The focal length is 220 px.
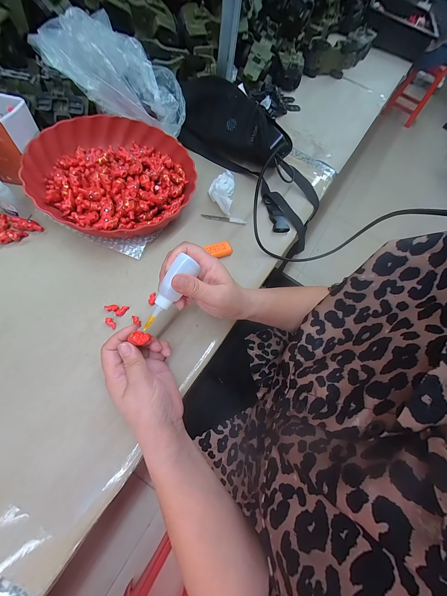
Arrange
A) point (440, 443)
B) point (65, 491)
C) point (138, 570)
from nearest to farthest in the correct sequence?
point (440, 443), point (65, 491), point (138, 570)

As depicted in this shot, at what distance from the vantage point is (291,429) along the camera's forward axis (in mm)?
215

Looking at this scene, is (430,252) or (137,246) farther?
(137,246)

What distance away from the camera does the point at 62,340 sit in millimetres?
283

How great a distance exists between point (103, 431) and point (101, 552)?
90.4cm

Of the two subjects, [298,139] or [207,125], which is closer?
[207,125]

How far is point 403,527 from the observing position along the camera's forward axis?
11.9cm

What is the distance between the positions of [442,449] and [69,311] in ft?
1.230

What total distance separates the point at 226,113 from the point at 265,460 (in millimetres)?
557

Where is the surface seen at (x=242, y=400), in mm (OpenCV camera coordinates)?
(40, 217, 472)

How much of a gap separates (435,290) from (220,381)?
1.300ft

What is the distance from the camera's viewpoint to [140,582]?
2.252 feet

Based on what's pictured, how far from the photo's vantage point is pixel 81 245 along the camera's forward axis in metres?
0.341

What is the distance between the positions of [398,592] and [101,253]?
420 mm

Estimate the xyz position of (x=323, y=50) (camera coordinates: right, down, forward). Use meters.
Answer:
(0.330, -0.821, 0.740)

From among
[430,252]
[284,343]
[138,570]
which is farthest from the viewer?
[138,570]

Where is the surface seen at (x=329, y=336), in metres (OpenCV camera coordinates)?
(0.119, 0.043, 0.251)

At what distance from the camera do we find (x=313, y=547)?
6.20 inches

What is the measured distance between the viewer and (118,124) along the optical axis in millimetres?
403

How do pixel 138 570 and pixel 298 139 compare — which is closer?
pixel 298 139

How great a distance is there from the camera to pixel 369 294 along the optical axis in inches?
9.07

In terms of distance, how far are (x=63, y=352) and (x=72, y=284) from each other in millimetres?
97

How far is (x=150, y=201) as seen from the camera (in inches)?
13.42
